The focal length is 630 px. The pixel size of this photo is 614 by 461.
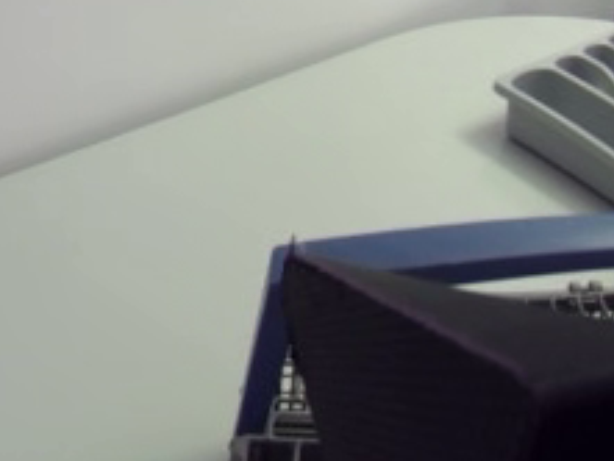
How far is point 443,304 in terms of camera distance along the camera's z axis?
0.230 ft

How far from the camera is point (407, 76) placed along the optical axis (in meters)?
0.723

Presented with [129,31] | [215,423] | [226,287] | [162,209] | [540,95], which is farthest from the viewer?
[540,95]

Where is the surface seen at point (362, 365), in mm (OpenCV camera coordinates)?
(7, 17, 77)

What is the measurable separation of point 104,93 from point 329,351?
56.3 centimetres

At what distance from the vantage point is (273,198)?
0.539 metres

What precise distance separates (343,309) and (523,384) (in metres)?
0.038

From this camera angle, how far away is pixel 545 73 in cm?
62.2

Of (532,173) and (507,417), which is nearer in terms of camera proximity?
(507,417)

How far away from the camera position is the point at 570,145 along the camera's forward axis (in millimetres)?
548

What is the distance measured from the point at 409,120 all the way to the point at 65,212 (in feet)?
1.162

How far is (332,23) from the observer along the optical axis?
29.80 inches

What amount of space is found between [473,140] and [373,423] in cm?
58.0

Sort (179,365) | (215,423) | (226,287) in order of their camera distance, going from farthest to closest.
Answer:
(226,287), (179,365), (215,423)

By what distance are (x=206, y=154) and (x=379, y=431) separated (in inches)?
20.97

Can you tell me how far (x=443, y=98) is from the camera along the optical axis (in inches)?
26.90

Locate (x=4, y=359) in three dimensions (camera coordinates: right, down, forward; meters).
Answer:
(-0.196, 0.094, 0.384)

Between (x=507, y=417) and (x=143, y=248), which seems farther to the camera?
(x=143, y=248)

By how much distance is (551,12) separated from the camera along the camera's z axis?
1168 mm

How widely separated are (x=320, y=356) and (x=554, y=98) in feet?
2.028

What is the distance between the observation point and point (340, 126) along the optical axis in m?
0.631

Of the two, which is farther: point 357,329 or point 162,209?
point 162,209

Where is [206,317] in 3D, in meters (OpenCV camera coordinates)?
(-0.067, 0.062, 0.433)
